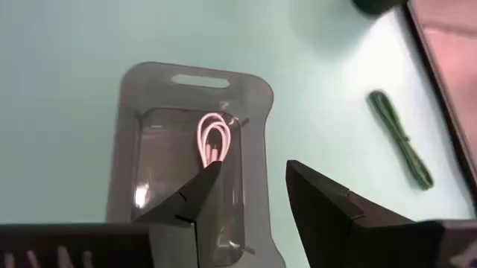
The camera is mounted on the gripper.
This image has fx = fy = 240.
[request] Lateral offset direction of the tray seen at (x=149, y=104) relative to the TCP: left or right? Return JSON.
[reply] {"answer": "left"}
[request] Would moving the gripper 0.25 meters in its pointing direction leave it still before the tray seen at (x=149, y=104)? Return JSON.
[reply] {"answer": false}
